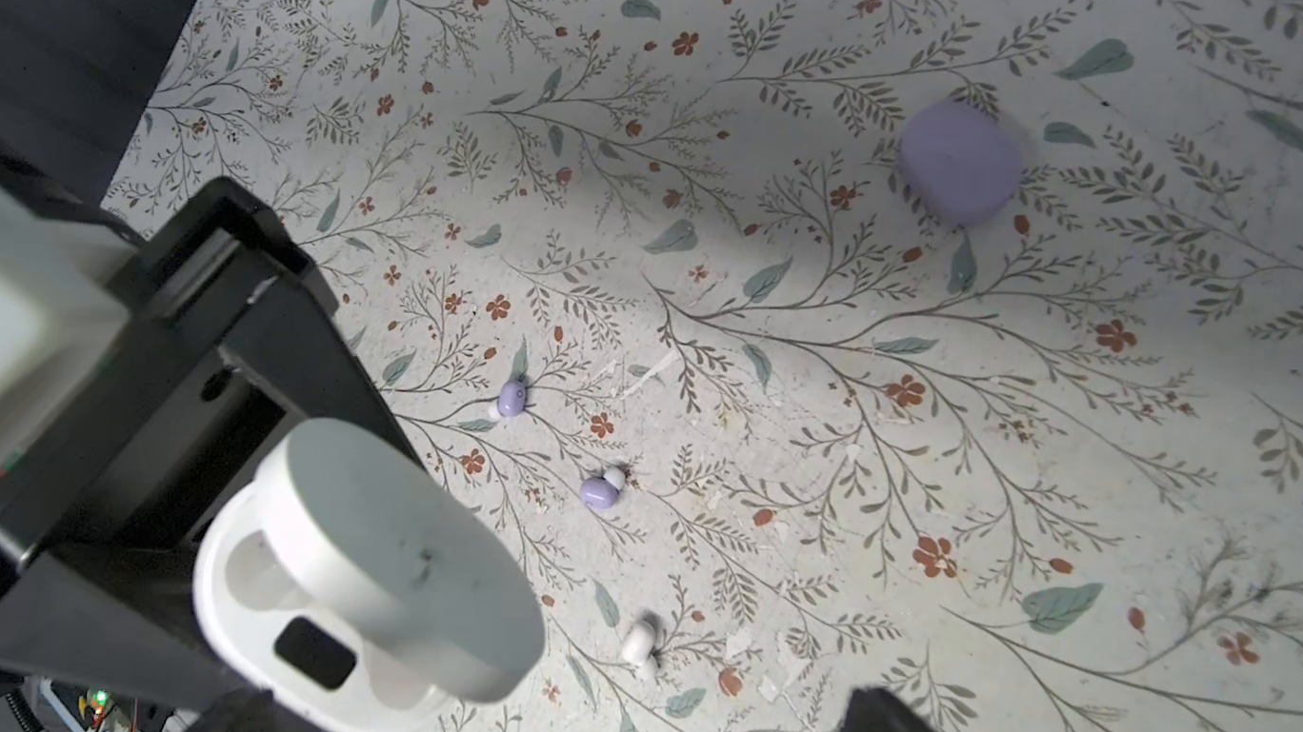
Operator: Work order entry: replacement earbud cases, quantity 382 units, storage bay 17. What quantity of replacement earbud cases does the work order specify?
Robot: The work order specifies 382 units.
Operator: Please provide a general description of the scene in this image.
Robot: A dark gripper on the left is beside an open, pale grey-and-white case above a light surface decorated with leaves, vines and reddish flowers. Several small rounded items in lavender and white lie scattered on the surface. A smooth lavender object with rounded corners rests toward the upper right.
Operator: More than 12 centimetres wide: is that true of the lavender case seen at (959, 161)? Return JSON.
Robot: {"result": false}
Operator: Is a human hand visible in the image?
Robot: No, none is visible.
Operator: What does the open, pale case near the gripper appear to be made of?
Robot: Smooth plastic
